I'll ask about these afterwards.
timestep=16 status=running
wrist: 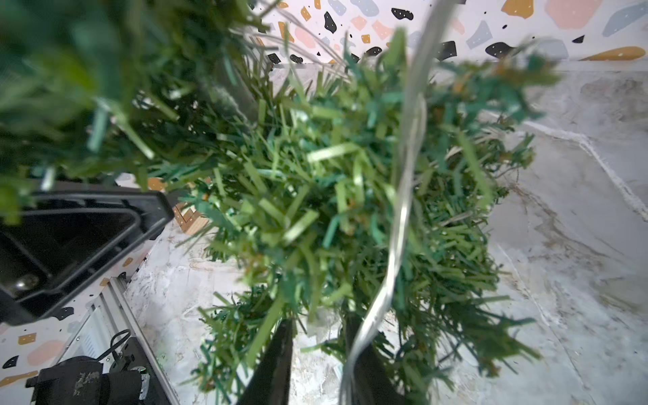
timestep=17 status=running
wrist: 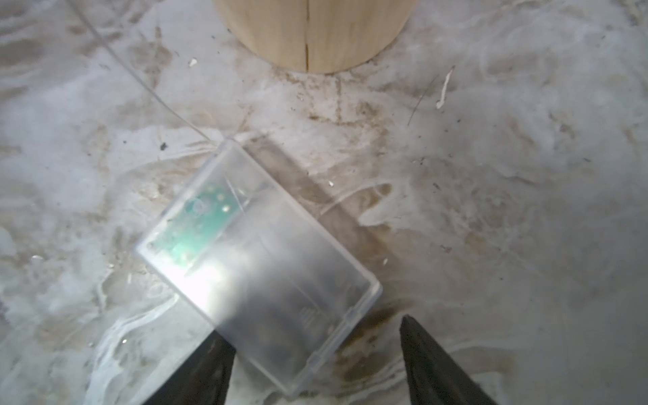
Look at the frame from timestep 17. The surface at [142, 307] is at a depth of 9.6 centimetres.
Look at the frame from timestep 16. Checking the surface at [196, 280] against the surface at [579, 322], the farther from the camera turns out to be the surface at [196, 280].
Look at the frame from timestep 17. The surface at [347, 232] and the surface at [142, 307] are 9.2 centimetres apart.
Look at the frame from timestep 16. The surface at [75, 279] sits 10.8 centimetres from the camera.
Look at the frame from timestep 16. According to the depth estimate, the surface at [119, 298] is 55.1 centimetres from the camera.
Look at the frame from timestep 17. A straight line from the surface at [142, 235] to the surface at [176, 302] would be 3.0 centimetres long.
